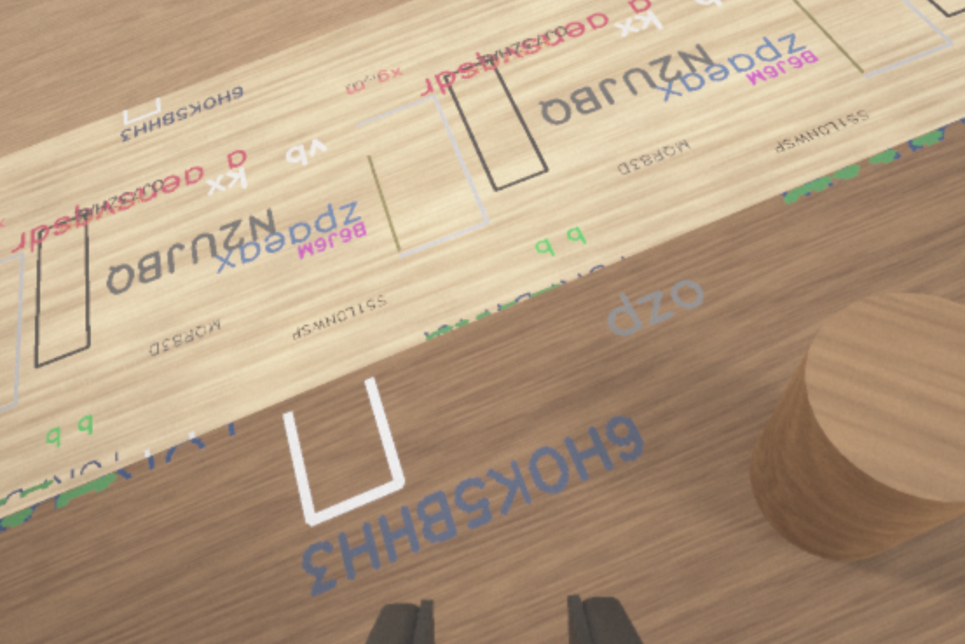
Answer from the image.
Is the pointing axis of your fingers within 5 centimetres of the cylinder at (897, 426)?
nope
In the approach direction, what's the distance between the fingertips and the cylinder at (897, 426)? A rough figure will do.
around 2 centimetres
